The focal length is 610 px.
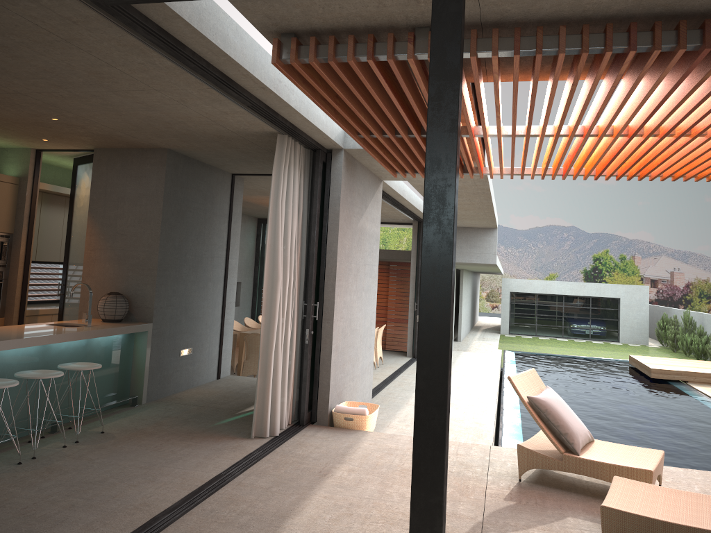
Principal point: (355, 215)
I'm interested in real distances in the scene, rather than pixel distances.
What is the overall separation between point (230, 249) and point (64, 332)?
3441 millimetres

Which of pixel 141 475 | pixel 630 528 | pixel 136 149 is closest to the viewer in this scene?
pixel 630 528

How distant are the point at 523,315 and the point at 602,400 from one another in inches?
810

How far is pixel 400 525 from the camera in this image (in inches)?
157

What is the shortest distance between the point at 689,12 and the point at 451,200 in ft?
5.55

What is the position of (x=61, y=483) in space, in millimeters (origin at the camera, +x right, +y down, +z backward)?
(-2088, 1907, -4358)

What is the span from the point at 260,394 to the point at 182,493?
1.60 meters

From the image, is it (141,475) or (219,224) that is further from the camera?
(219,224)

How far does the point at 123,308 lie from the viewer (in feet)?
22.7

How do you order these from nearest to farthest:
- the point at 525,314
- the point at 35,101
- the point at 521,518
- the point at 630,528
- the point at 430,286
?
the point at 430,286 → the point at 630,528 → the point at 521,518 → the point at 35,101 → the point at 525,314

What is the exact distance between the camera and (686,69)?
3266 mm

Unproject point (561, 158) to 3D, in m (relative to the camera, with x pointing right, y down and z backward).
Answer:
(1.91, -0.52, -5.69)

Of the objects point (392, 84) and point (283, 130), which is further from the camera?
point (283, 130)

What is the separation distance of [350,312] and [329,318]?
0.74m

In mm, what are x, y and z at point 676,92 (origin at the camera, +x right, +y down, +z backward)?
(2030, -774, -3878)

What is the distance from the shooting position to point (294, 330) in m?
6.39

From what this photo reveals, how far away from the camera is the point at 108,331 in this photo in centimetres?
629

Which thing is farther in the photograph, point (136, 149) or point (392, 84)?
point (136, 149)

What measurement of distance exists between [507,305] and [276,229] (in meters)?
26.3

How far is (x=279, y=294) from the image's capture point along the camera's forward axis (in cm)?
596

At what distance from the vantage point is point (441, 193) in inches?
94.0

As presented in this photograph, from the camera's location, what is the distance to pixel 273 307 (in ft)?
19.5

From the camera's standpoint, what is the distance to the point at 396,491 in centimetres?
461
